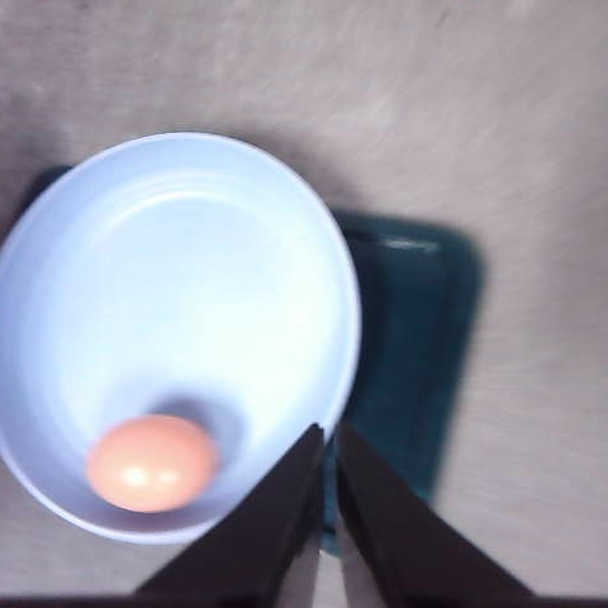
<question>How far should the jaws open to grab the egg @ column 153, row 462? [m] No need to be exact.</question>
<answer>The estimated width of the egg @ column 153, row 462 is 0.06 meters.</answer>
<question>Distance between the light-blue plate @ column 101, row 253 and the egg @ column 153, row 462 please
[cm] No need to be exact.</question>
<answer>distance from the light-blue plate @ column 101, row 253 to the egg @ column 153, row 462 is roughly 12 centimeters</answer>
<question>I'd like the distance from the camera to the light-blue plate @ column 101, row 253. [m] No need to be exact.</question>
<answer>The light-blue plate @ column 101, row 253 appears at a camera distance of 0.31 meters.</answer>
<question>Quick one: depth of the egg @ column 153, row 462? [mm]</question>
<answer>The depth of the egg @ column 153, row 462 is 255 millimeters.</answer>
